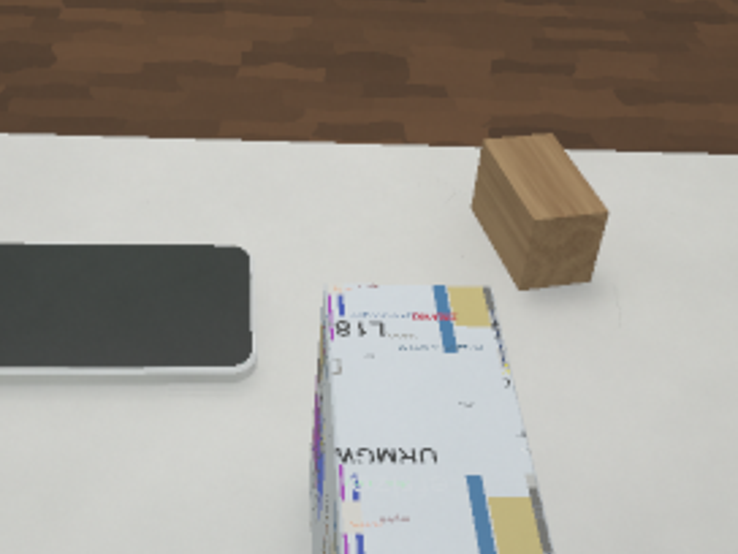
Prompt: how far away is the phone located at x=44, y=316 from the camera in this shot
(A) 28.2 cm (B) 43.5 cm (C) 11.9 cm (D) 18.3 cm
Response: B

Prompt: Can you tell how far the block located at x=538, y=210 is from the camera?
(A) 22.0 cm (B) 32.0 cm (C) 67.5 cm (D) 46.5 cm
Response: D

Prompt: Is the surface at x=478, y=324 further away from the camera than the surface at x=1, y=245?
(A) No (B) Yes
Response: A

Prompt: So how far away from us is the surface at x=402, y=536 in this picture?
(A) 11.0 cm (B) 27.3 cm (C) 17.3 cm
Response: B

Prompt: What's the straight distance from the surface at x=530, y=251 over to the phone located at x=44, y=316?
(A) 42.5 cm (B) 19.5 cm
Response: B

